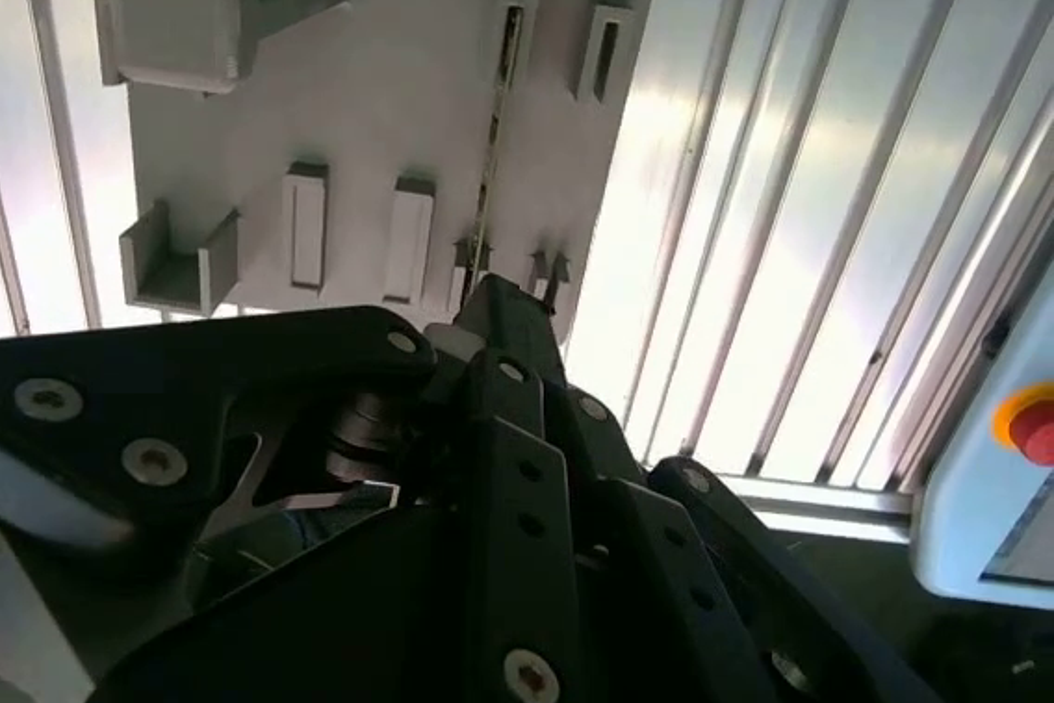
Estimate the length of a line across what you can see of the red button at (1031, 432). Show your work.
Actual size ≈ 2.5 cm
Edges: (1031, 405), (1031, 460)
Size in pixels = 460 − 405 = 55 px
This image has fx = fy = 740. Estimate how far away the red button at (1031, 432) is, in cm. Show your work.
Depth = focal length × actual size ÷ size in pixels = 740 × 2.5 ÷ 55 = 33.6 cm
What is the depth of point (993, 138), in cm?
30.6
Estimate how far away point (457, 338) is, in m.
0.141
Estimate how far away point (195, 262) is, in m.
0.341
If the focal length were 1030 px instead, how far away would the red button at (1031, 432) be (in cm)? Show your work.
Depth = focal length × actual size ÷ size in pixels = 1030 × 2.5 ÷ 55 = 46.8 cm
